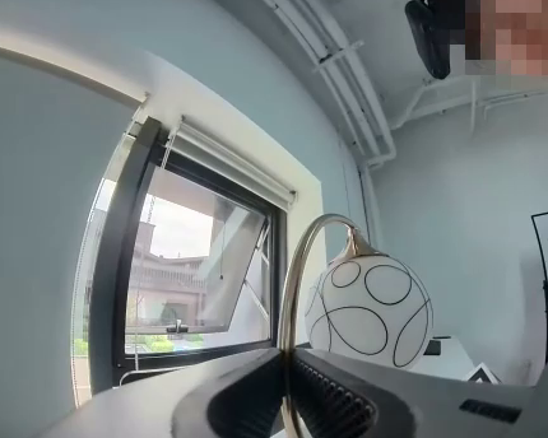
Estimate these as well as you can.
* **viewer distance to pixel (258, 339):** 0.89 meters
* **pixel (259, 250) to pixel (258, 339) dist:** 0.50 meters
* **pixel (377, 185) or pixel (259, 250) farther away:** Pixel (377, 185)
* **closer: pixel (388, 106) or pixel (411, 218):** Pixel (411, 218)
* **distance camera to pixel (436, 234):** 1.56 meters
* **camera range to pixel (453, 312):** 1.21 meters
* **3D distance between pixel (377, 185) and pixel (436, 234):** 0.87 meters
